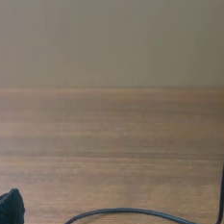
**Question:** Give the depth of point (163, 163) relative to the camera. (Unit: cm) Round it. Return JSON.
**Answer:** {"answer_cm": 42}

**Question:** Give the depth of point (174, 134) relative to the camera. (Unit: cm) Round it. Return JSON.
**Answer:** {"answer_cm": 48}

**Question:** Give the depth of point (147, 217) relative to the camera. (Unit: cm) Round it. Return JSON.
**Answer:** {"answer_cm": 34}

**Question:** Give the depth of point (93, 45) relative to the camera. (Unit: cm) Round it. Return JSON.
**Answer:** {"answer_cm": 62}

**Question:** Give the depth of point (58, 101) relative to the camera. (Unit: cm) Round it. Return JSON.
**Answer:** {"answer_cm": 62}

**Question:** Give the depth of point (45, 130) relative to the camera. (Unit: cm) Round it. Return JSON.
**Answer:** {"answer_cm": 53}

